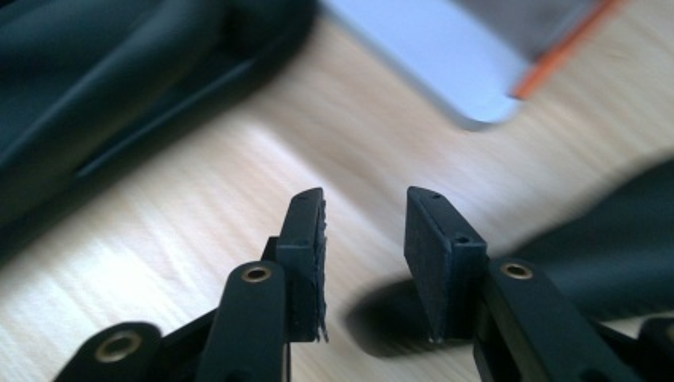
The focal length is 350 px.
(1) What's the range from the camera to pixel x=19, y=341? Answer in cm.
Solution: 16
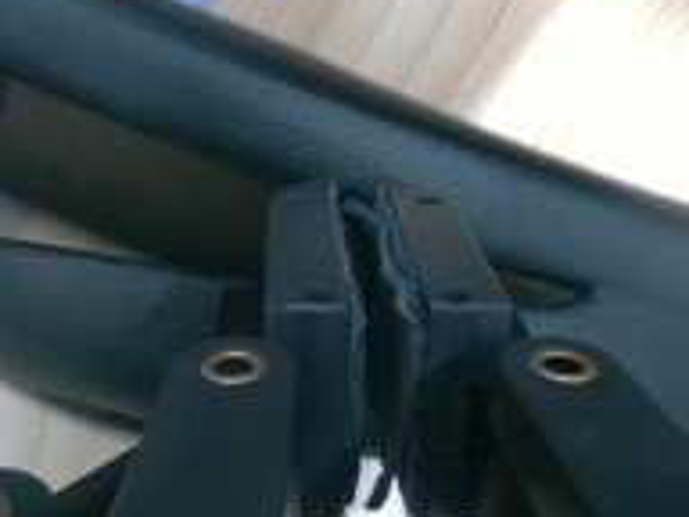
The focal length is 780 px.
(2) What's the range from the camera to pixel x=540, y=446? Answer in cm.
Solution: 7
